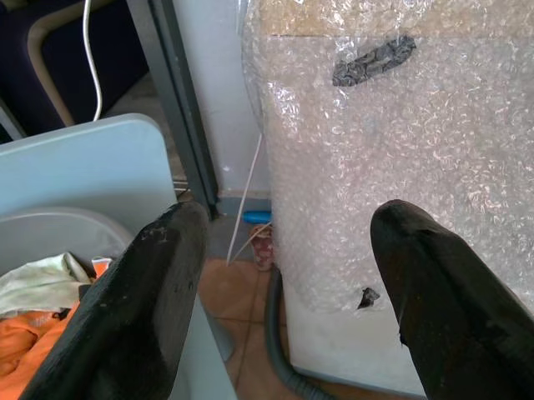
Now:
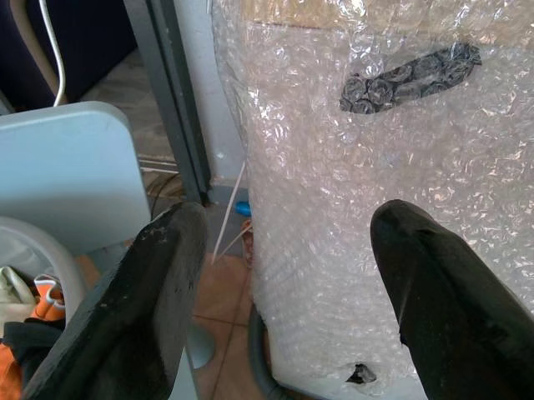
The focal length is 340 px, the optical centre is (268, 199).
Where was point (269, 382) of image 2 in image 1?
[288, 370]
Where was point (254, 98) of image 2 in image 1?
[272, 87]
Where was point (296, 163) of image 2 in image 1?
[306, 129]
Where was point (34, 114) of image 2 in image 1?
[88, 126]
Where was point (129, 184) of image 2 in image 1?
[162, 182]
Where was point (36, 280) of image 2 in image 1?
[93, 260]
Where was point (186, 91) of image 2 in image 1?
[193, 111]
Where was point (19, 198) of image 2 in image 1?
[74, 197]
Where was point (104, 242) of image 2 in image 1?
hidden
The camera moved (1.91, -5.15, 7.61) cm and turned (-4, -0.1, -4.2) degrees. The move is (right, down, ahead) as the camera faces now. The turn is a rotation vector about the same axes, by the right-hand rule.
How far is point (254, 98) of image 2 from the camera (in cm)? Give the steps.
In image 1: (272, 87)
Lens distortion: small
With the camera's turn undone = (272, 87) rotated by (4, 0.1, 4.2) degrees = (282, 61)
Shift in y = 61 − 98 = -37 px
Pixels from centre = 61 − 199 = -138 px
Depth = (focal length × move down − pixels from centre × move ahead) ÷ shift = (340 × (-5.15) − (-138) × 7.61) ÷ (-37) = (-1751 − (-1050.18)) ÷ (-37) = -700.82 ÷ (-37) = 18.9 cm
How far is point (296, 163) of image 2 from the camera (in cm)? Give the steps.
In image 1: (306, 129)
Lens distortion: small
With the camera's turn undone = (306, 129) rotated by (4, 0.1, 4.2) degrees = (313, 107)
Shift in y = 107 − 163 = -56 px
Pixels from centre = 107 − 199 = -92 px
Depth = (focal length × move down − pixels from centre × move ahead) ÷ shift = (340 × (-5.15) − (-92) × 7.61) ÷ (-56) = (-1751 − (-700.12)) ÷ (-56) = -1050.88 ÷ (-56) = 18.8 cm
